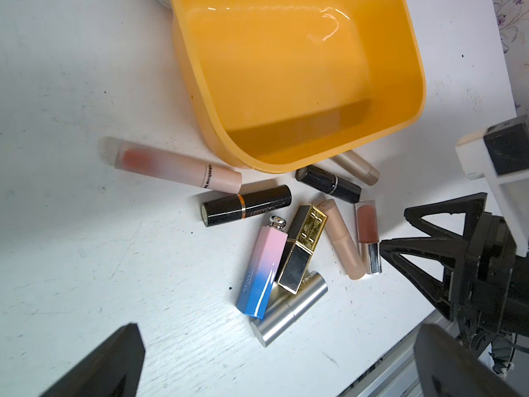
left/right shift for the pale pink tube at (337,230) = Right 0.051 metres.
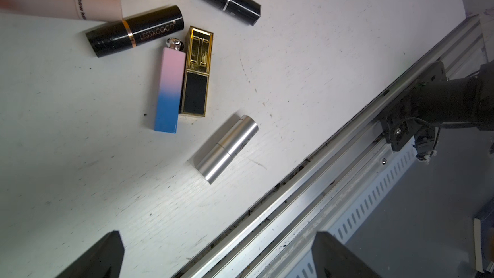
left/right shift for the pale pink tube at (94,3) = Left 0.099 metres.
